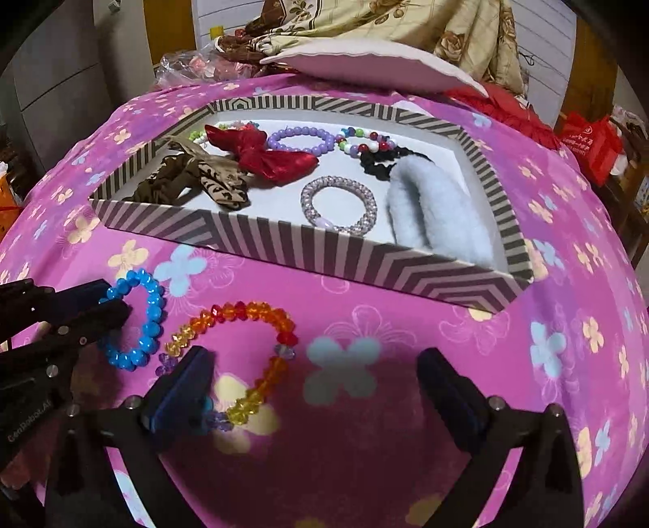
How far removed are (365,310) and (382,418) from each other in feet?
0.183

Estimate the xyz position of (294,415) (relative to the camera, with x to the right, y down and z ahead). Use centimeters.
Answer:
(-0.8, 6.1, 9.8)

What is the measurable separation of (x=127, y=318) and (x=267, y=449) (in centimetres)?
11.2

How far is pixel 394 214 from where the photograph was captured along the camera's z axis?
15.0 cm

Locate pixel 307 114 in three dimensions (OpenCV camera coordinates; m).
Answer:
(-0.007, -0.201, 0.258)

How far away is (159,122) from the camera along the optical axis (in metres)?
0.331

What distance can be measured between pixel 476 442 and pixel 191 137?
35.7 centimetres

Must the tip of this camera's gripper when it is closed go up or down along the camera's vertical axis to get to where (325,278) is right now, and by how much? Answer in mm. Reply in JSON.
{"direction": "up", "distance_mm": 36}

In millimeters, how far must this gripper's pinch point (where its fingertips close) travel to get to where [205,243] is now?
91

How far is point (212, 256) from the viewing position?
14.8 cm

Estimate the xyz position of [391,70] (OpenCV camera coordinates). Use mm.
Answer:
(144, -381, 322)

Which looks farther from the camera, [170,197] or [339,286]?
[170,197]

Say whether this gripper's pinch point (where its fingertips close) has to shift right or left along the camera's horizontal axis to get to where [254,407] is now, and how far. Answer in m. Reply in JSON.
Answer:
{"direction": "left", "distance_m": 0.027}

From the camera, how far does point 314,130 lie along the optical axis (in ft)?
0.776

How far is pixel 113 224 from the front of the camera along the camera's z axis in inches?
6.33

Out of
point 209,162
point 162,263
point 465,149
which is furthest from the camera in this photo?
point 465,149

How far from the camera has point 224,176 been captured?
159 millimetres

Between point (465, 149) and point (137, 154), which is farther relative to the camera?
point (465, 149)

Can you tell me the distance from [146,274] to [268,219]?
0.310 feet

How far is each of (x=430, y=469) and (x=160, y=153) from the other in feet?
1.122

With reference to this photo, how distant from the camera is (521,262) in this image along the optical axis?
0.104m

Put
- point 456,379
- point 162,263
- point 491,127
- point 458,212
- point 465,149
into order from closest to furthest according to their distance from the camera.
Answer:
1. point 456,379
2. point 458,212
3. point 162,263
4. point 465,149
5. point 491,127

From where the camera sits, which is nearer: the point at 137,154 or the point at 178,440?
the point at 178,440

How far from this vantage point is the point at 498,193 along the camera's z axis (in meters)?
0.141

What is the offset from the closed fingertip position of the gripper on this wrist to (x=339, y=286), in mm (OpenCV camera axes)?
(13, -32, 6)

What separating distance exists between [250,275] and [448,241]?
108 mm

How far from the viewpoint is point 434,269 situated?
0.351 ft
